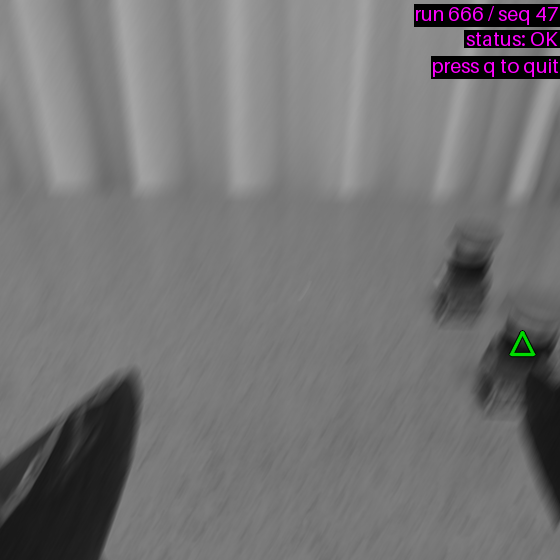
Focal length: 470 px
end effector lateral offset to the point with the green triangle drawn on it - right 139 millimeters
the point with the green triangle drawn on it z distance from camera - 285 millimeters
